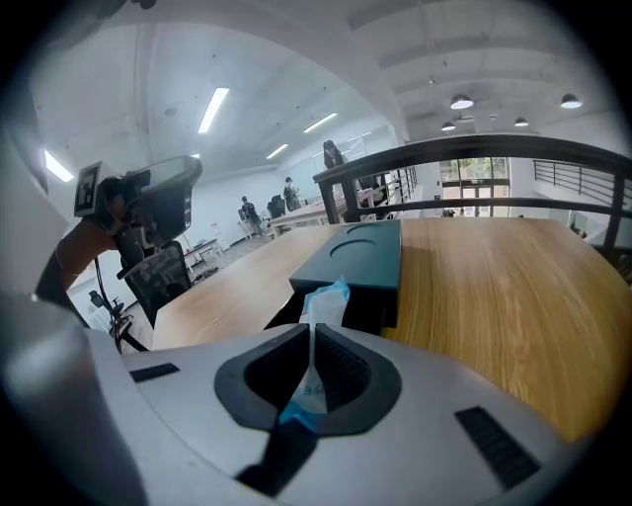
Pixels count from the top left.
Q1. The surface at (306, 169) from the surface at (262, 116), distance, in feet?
A1. 9.2 feet

Q2. What's the camera depth reading for the surface at (249, 237), in feet?
A2. 19.8 feet

Q3. Camera-to-surface at (399, 152) range, in feet?
A3. 1.6 feet

Q4. If I'm looking through this camera, how far away is the surface at (306, 169), in feet?
A4. 19.3 feet

Q5. Depth of the surface at (380, 123) from the viewer, in feet?
A5. 12.3 feet

